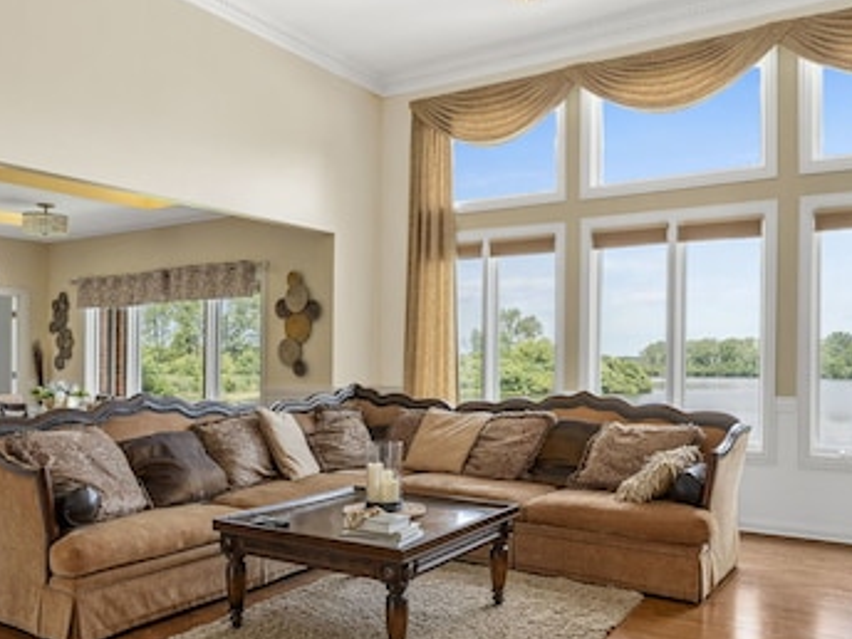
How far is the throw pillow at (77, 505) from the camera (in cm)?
340.8
